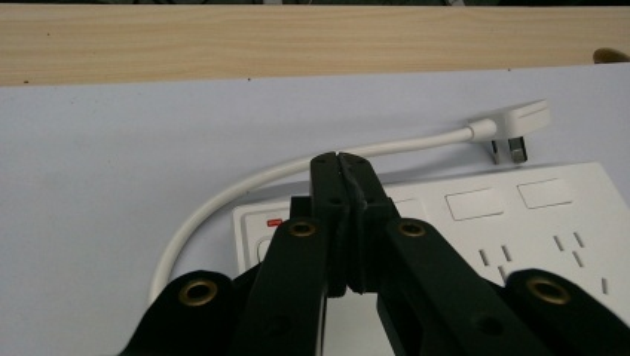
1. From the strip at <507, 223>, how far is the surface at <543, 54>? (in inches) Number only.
8.7
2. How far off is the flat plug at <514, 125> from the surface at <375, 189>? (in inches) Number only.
5.4
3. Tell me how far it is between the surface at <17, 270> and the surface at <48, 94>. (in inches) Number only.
4.1
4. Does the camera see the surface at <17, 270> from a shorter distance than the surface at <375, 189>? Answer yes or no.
no
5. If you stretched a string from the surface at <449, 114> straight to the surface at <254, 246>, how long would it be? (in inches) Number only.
6.4
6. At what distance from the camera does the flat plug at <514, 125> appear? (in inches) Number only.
7.1
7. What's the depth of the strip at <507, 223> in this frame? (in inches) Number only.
6.4
